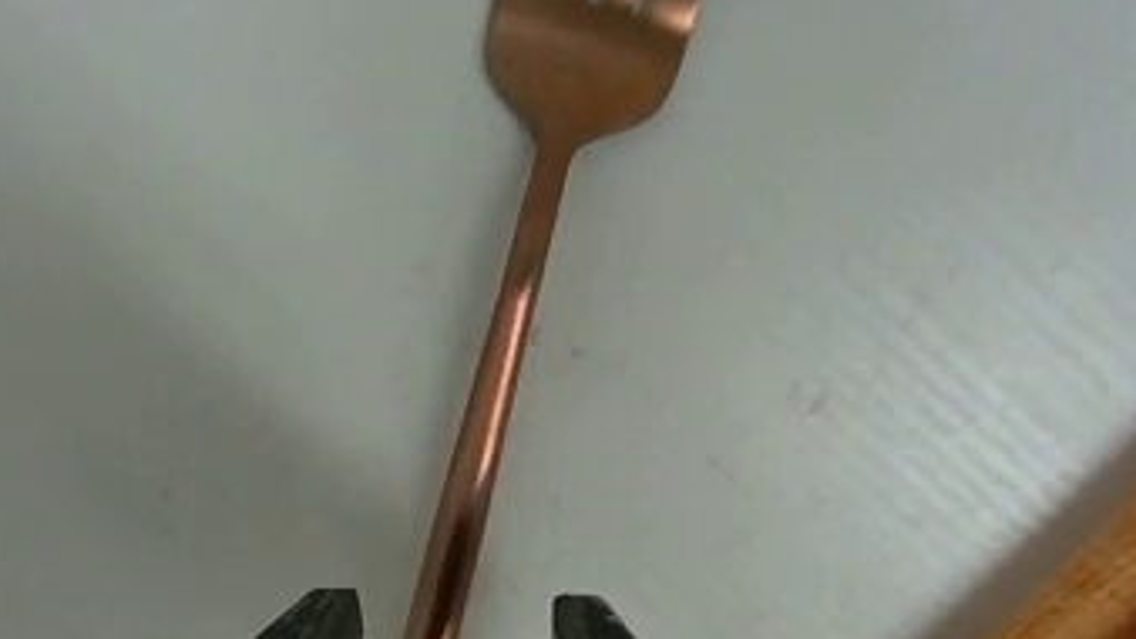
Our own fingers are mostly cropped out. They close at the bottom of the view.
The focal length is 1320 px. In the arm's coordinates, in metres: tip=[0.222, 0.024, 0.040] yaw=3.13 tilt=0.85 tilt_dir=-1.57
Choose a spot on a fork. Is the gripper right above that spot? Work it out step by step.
Fork: at (519, 253)
Going straight down, the gripper lands at: (488, 582)
Offset right in the image ≈ 0.004 m
Offset up in the image ≈ 0.044 m
Image right, in the arm's axes = (cos(yaw), sin(yaw)) = (cos(3.13), sin(3.13)) = (-1.000, 0.012)
Image up, in the arm's axes = (-sin(yaw), cos(yaw)) = (-0.012, -1.000)
Move = offset right · image right + offset up · image up = 0.004 · (-1.000, 0.012) + 0.044 · (-0.012, -1.000) = (-0.005, -0.044) m
Target = tip + move = (0.222, 0.024) + (-0.005, -0.044) = (0.217, -0.020) m
Distance to move = √((-0.005)² + (-0.044)²) = 0.044 m
Lined up (within 0.02 m)? 0.044 ≥ 0.02, so no
